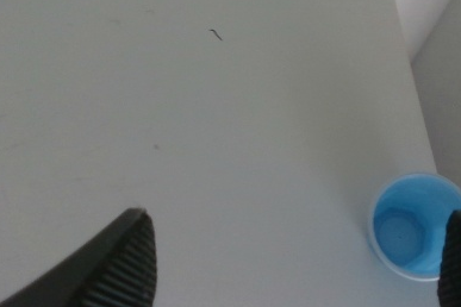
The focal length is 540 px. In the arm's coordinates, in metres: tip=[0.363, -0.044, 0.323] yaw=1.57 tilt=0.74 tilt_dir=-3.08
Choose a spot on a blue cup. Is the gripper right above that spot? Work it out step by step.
Blue cup: pixel (418, 199)
Where the gripper would land: (300, 299)
Error right in the image: about 0.089 m
Error up in the image: about 0.071 m
Image right, in the arm's axes = (cos(yaw), sin(yaw)) = (cos(1.57), sin(1.57)) = (0.001, 1.000)
Image up, in the arm's axes = (-sin(yaw), cos(yaw)) = (-1.000, 0.001)
Move = error right * image right + error up * image up = 0.089 * (0.001, 1.000) + 0.071 * (-1.000, 0.001) = (-0.071, 0.089) m
New position = tip + move = (0.363, -0.044) + (-0.071, 0.089) = (0.292, 0.045) m
Distance to move = sqrt((-0.071)^2 + 0.089^2) = 0.114 m
Lined up (within 0.02 m)? 0.114 >= 0.02, so no
